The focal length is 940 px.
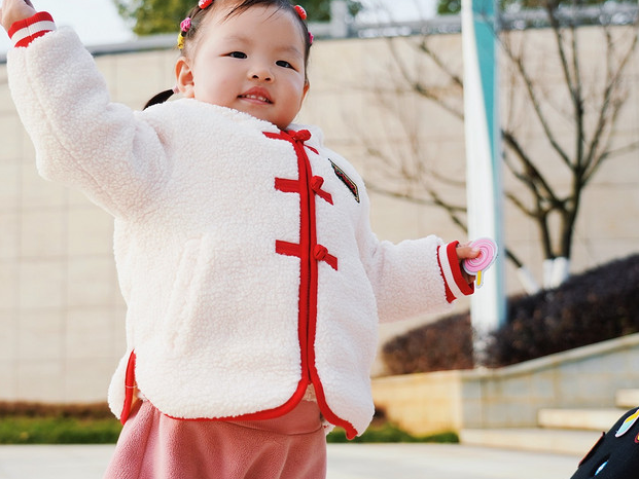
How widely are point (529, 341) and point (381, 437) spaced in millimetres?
1401

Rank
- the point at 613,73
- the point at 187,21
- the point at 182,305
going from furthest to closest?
the point at 613,73 > the point at 187,21 > the point at 182,305

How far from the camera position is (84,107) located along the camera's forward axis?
144 centimetres

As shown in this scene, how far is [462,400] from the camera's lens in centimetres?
710

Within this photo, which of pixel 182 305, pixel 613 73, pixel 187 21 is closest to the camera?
pixel 182 305

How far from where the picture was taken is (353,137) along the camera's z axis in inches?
410

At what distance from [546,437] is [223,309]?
5.03 m

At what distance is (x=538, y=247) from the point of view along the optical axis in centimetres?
997

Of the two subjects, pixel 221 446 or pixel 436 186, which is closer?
pixel 221 446

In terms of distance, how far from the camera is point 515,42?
9.96 metres

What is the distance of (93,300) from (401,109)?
4028 mm

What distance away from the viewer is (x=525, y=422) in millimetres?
7033

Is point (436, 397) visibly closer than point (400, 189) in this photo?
Yes

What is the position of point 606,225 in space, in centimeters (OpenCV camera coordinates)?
(297, -15, 990)

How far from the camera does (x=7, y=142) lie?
10.9m

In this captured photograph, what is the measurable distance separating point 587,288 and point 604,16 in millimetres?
3254

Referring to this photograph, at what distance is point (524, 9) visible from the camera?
1180cm

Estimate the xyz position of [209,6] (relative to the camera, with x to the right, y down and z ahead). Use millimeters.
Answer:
(-201, -427, 1703)

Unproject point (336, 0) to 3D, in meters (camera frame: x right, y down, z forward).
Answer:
(0.20, -2.68, 10.49)

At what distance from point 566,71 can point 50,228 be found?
230 inches

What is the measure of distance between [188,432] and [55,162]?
1.57 feet

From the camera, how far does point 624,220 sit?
990cm

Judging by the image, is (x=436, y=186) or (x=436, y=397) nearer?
(x=436, y=397)
